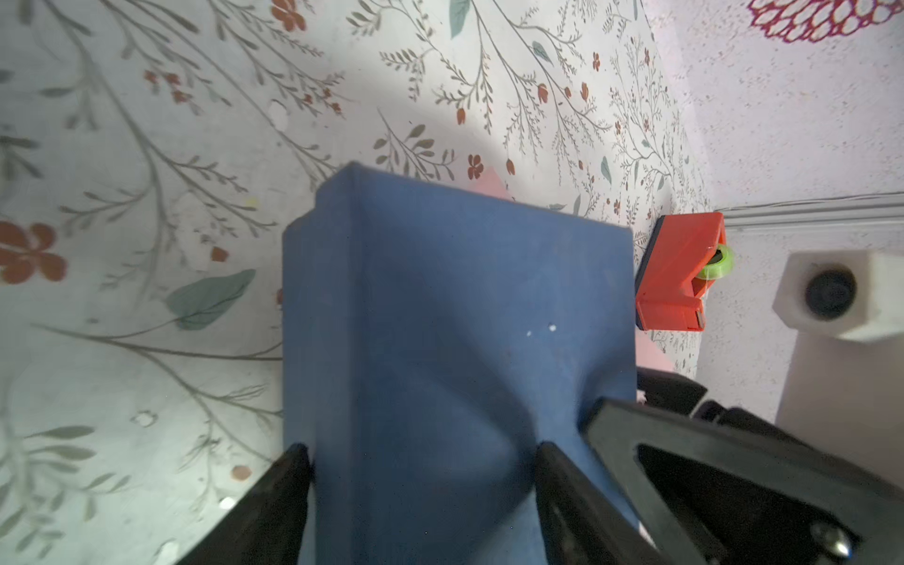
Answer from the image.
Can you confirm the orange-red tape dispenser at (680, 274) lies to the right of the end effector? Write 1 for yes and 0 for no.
1
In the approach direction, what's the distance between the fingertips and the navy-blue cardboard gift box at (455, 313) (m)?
0.007 m
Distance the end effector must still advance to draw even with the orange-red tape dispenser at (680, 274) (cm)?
28.6 cm
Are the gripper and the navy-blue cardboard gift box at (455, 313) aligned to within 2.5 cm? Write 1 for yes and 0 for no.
0
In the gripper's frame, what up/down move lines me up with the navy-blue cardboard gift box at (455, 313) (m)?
0.044 m up
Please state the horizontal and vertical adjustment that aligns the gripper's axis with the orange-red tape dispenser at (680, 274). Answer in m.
0.308 m right, 0.083 m down
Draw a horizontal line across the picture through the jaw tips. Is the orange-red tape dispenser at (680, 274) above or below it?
above
